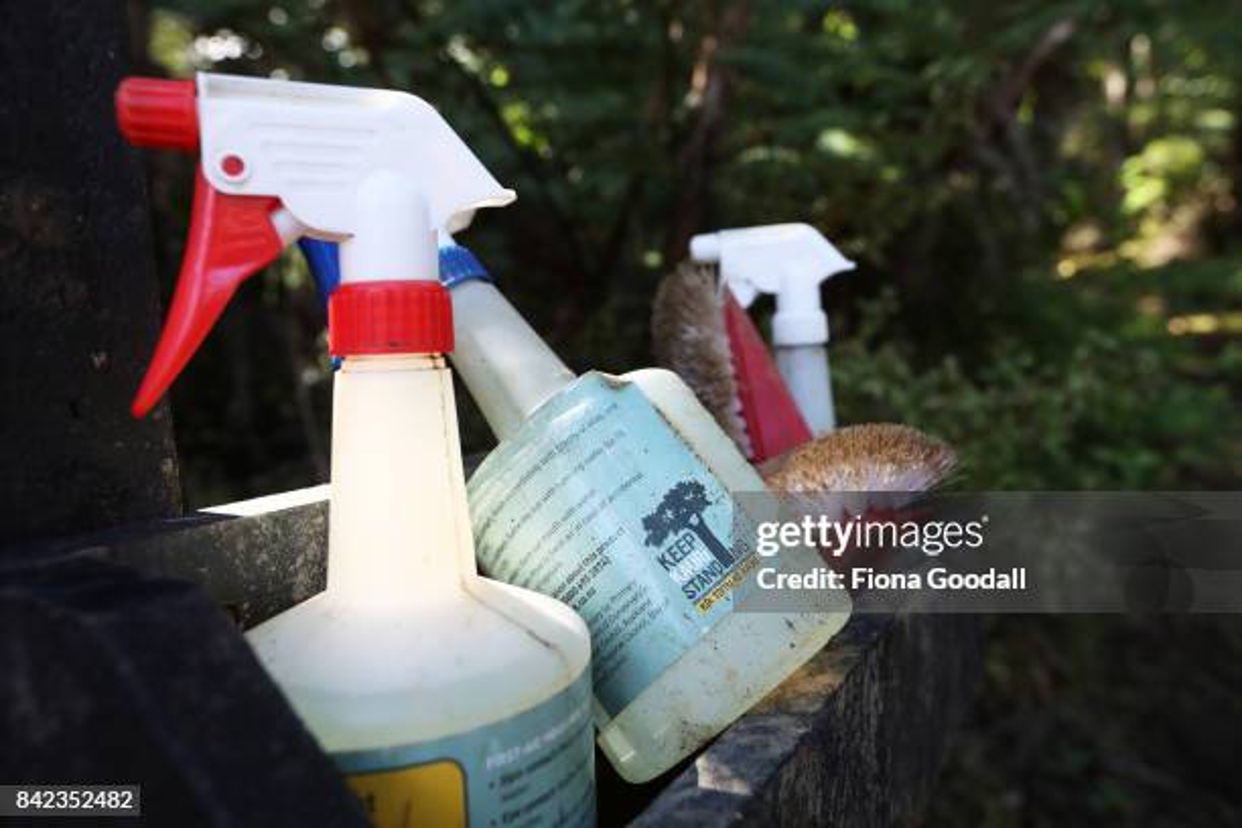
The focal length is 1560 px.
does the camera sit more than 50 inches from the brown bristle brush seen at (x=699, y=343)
nope
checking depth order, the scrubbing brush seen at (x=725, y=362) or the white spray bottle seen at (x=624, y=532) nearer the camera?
white spray bottle
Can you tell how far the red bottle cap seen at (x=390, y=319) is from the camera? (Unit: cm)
44.5
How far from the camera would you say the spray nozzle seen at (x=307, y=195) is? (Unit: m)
0.445
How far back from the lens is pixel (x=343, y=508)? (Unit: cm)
45.9
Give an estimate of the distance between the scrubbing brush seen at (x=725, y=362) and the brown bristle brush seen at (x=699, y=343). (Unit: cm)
1.7
